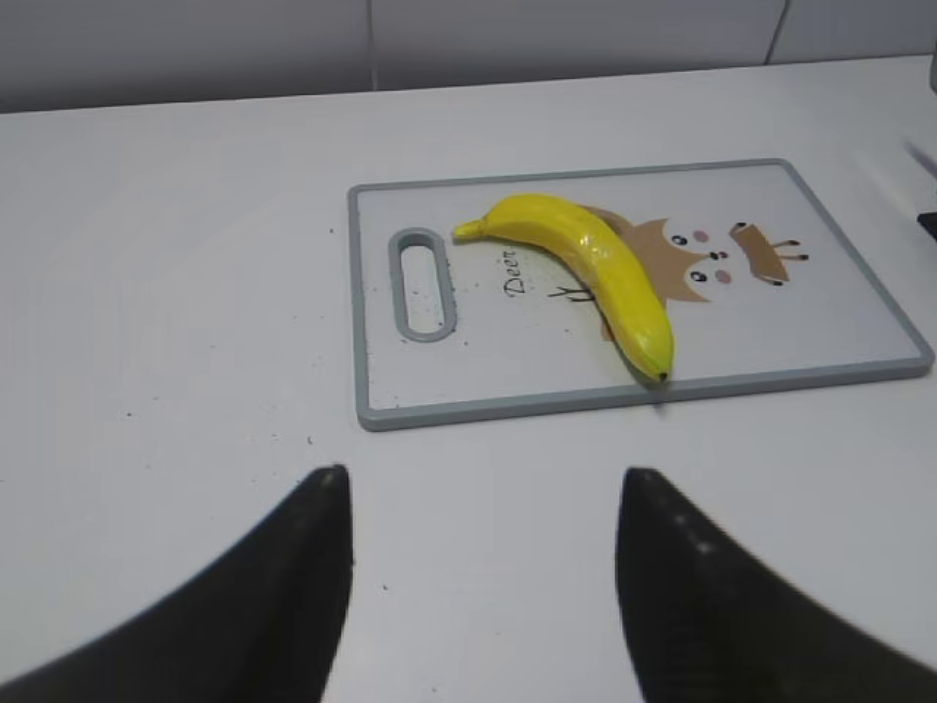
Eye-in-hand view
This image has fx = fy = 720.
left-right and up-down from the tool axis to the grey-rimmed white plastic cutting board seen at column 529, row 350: 0.032 m to the right, then 0.100 m down
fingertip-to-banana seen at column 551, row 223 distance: 0.396 m
